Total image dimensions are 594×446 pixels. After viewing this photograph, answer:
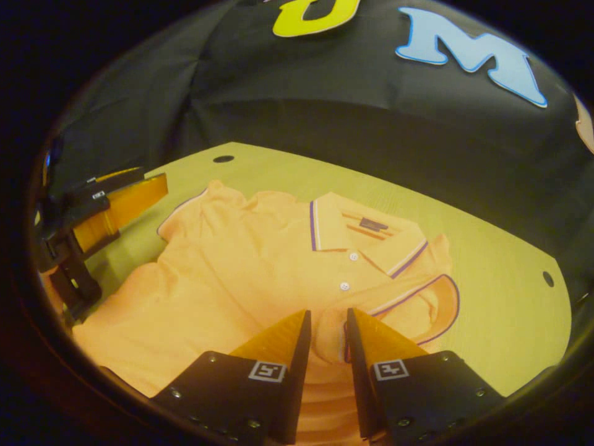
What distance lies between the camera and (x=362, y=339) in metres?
0.09

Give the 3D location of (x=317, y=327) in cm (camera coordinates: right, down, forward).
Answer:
(1.3, 9.3, 13.5)

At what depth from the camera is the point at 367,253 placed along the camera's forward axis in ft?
0.68

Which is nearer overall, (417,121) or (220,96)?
(417,121)

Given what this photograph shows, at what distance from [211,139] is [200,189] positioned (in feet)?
1.45

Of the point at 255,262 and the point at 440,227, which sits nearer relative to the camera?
the point at 255,262

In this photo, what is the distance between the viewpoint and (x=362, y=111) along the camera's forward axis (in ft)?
1.14

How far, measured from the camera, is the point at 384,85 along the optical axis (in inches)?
11.16

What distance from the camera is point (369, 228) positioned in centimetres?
24.8

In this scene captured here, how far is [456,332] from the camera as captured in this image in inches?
4.95

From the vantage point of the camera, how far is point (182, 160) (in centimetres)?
46.5

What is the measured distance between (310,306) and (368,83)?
46.0 centimetres

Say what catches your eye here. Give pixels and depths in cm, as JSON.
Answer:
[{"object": "orange polo shirt", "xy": [228, 279], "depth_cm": 17.1}]

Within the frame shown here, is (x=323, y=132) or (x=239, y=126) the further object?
(x=239, y=126)

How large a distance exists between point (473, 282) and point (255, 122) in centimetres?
66.9

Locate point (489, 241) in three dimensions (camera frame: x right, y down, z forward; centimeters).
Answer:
(37.5, 4.0, 25.0)

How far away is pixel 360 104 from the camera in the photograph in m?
0.34

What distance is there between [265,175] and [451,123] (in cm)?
39.9
